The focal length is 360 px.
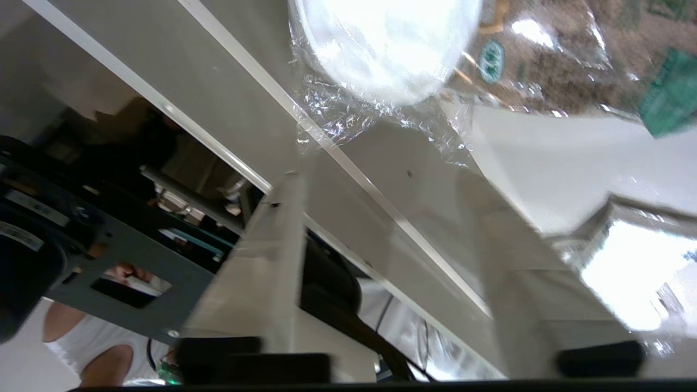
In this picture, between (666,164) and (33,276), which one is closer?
(33,276)

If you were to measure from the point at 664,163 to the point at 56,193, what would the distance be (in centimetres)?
58.0

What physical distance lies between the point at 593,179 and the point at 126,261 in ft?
1.72

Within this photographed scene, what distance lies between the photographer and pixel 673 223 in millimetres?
401

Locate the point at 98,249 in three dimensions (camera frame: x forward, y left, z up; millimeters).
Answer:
(319, 230, -43)

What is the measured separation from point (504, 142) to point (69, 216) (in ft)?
1.48

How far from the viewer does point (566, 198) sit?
47.4 cm

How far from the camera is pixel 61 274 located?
0.984 feet

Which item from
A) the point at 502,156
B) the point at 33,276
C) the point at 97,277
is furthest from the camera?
the point at 502,156

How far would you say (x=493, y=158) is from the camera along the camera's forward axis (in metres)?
0.46

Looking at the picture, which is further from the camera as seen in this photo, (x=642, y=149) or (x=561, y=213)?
(x=561, y=213)

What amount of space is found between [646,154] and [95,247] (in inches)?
21.83

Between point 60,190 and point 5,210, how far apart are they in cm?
3.7

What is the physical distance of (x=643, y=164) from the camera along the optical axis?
384mm

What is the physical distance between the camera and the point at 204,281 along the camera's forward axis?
35.2cm

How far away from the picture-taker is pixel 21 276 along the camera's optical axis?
259 millimetres

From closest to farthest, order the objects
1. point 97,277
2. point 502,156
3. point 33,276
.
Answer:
1. point 33,276
2. point 97,277
3. point 502,156

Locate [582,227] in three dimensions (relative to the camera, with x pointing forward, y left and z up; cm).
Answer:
(49.2, -32.4, -3.5)

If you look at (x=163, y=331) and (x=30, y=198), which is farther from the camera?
(x=163, y=331)

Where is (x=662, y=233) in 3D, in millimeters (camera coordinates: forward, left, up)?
(403, -358, -36)

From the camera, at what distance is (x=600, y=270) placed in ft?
1.53

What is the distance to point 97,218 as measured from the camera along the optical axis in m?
0.30
